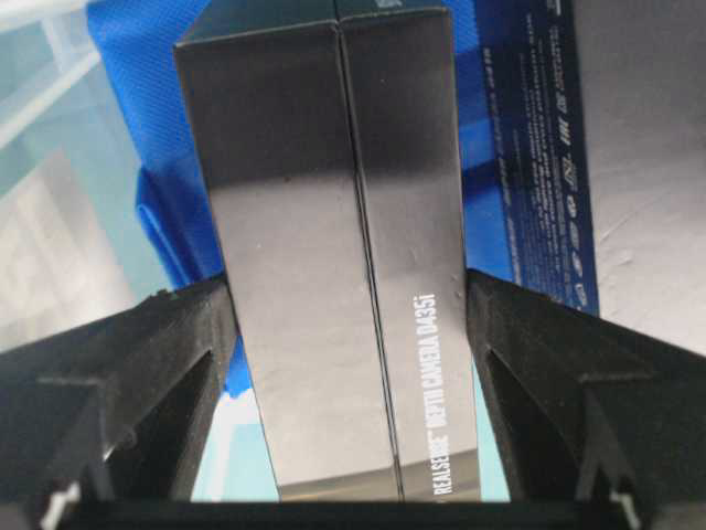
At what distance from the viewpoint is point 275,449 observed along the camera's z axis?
169mm

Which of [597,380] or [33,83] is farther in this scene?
[33,83]

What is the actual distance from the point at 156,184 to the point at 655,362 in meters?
0.148

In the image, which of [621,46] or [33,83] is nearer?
[621,46]

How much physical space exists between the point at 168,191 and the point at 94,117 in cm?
3.3

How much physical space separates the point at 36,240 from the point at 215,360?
0.146 feet

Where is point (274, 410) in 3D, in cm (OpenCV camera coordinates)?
(-1.6, 3.5, 16.3)

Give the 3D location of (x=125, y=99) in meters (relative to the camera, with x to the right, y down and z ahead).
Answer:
(-0.061, -0.045, 0.197)

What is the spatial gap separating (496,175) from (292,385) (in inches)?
4.34

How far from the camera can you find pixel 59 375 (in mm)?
98

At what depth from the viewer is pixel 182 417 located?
0.137m

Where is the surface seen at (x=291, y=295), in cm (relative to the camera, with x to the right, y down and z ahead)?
(-1.1, 0.7, 14.9)

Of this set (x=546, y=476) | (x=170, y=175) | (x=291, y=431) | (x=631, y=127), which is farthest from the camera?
(x=170, y=175)

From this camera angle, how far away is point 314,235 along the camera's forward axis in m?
0.142

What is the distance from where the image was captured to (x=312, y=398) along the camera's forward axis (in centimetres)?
16.2

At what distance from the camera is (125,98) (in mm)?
197

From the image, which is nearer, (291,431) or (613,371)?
(613,371)

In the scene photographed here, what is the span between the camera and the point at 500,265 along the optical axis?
248 millimetres

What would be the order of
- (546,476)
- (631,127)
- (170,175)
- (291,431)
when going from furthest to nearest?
(170,175), (291,431), (631,127), (546,476)

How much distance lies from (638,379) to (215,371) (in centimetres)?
8.7

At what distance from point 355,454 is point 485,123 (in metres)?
0.113

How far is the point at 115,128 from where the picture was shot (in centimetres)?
19.2

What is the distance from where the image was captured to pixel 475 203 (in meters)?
0.236
